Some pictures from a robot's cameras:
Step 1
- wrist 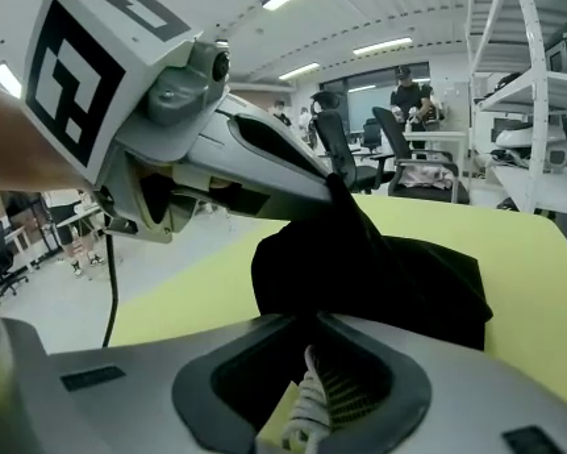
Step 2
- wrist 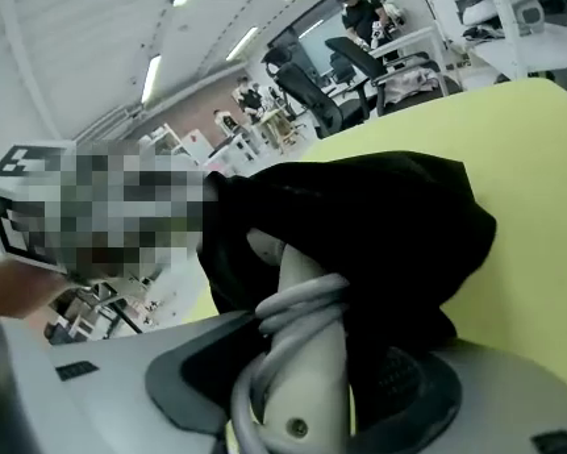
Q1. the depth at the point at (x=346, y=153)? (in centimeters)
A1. 40.7

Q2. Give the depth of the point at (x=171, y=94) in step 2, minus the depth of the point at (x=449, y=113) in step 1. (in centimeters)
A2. 62.9

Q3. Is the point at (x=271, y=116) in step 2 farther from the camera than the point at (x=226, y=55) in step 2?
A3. no

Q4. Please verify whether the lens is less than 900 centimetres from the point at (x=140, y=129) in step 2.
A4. yes

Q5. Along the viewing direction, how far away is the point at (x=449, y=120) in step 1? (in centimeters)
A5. 332.6

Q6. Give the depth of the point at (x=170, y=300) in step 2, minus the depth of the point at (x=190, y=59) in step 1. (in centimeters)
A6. 208.7

